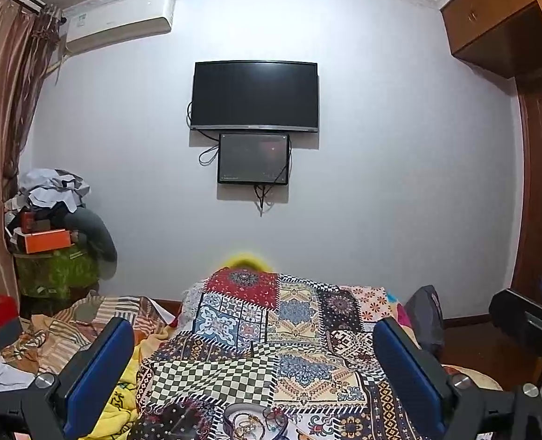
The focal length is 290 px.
1. Please verify whether the lens is less than 100 centimetres from the patchwork bedspread located at [299, 358]. Answer yes or no.
Yes.
2. Do you think the surface at [316, 158] or the surface at [246, 276] is closer to the camera?
The surface at [246, 276].
3. Say which is nearer to the lens: the surface at [116, 57] or the surface at [8, 204].
The surface at [8, 204].
4. What's the z-distance of the surface at [20, 190] from the camera?
127 centimetres.
5. Could you work out the distance between the patchwork bedspread located at [299, 358] and the surface at [116, 57]?
209 centimetres.
